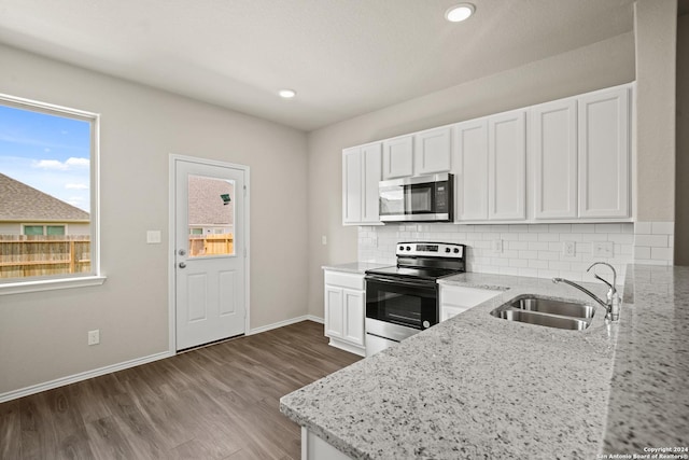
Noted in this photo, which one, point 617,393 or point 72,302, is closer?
point 617,393

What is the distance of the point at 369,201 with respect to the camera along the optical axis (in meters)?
3.67

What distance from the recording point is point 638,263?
201 centimetres

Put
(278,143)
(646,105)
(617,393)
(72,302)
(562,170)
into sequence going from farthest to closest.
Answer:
1. (278,143)
2. (72,302)
3. (562,170)
4. (646,105)
5. (617,393)

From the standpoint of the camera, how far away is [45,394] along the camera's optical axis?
2645 millimetres

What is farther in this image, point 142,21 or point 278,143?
point 278,143

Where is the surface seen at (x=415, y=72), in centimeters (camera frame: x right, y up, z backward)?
(65, 144, -303)

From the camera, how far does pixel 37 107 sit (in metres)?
2.78

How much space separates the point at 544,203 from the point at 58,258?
4.07 m

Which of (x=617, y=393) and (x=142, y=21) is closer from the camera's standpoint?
(x=617, y=393)

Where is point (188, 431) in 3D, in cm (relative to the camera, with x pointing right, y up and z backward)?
(-103, -133, -218)

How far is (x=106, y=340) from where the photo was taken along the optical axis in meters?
3.03

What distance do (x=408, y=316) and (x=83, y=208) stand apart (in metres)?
3.10

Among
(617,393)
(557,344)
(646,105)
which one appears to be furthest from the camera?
(646,105)

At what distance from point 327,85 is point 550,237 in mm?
2472

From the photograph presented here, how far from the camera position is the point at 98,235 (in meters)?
3.00

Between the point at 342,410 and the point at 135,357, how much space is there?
129 inches

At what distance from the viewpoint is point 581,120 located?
2.34m

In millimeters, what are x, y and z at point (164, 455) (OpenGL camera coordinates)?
(-1067, -1331, -1951)

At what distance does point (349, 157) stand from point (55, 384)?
3441 mm

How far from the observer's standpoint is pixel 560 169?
2441mm

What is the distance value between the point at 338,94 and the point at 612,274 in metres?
2.93

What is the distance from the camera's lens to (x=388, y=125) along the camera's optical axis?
3896mm
